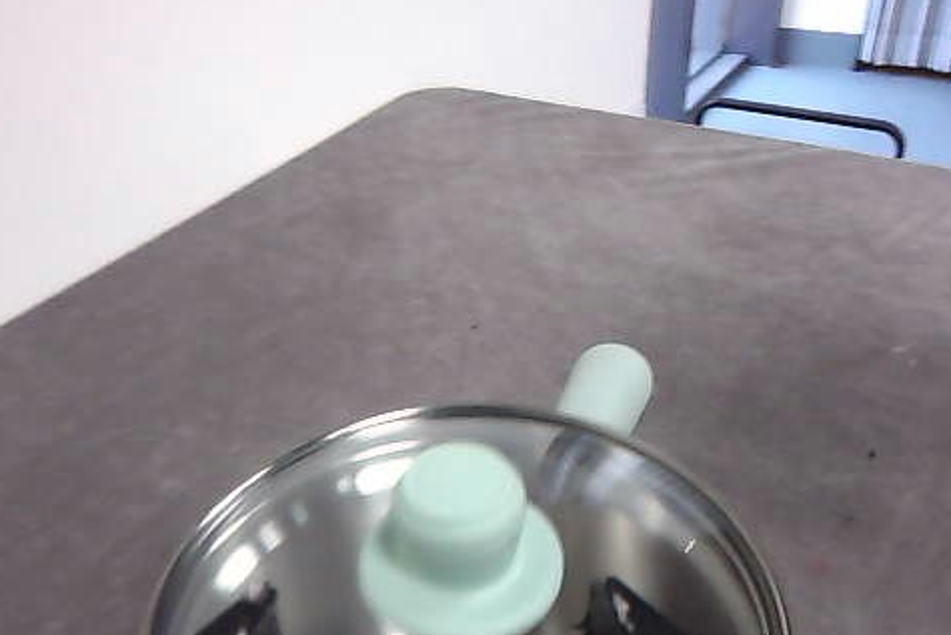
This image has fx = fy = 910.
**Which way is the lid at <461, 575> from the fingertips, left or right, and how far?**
0.5 centimeters to the right

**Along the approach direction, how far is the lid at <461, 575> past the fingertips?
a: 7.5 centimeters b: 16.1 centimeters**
a

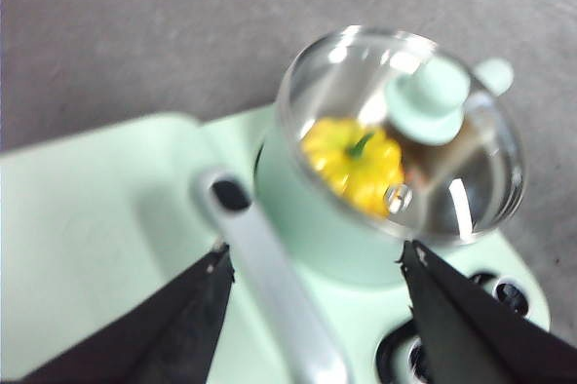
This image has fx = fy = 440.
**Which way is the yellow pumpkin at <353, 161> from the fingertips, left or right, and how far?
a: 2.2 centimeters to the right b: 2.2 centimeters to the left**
a

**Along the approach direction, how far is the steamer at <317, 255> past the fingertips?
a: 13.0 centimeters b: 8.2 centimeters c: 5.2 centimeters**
a

